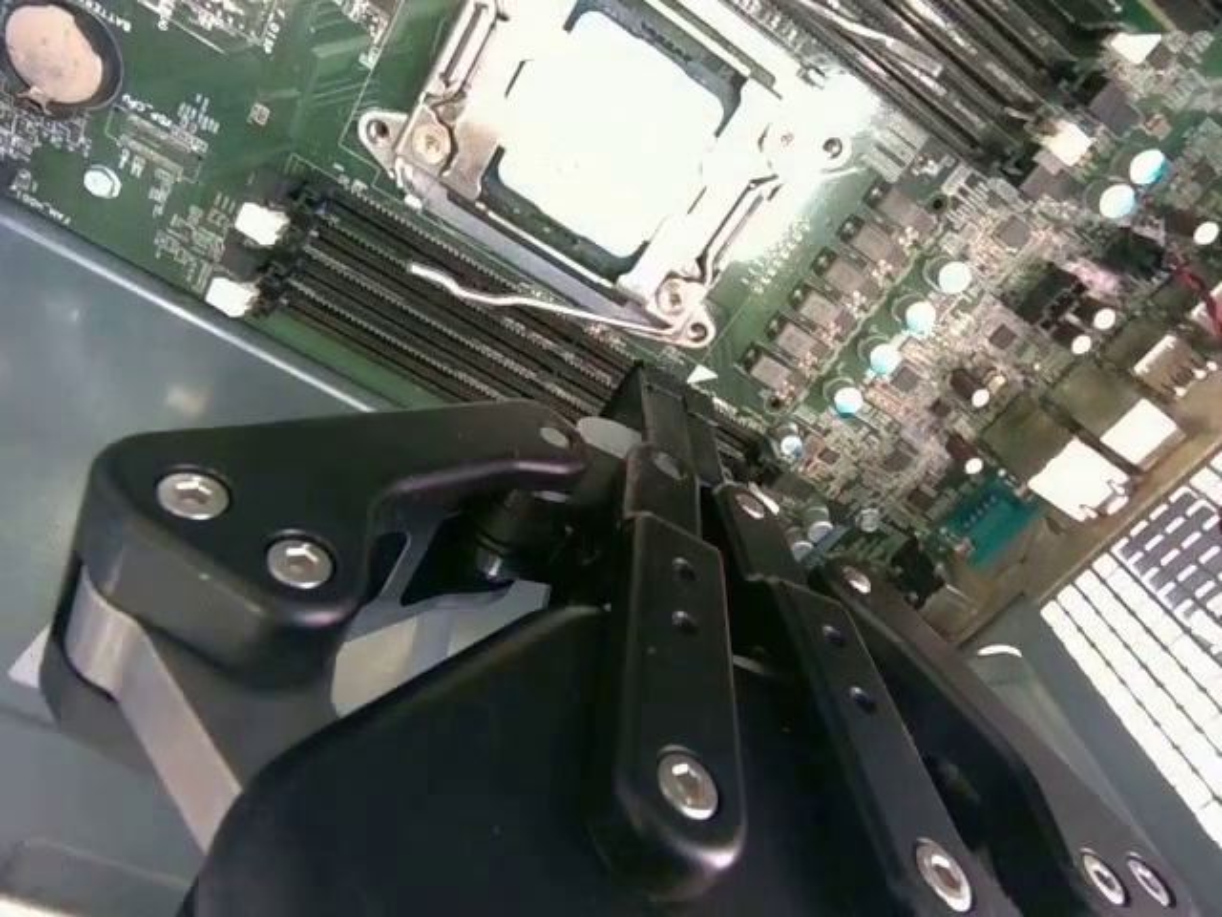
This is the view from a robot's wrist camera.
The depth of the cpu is 175 millimetres.
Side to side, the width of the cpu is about 47 millimetres.
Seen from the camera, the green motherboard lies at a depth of 185 millimetres.
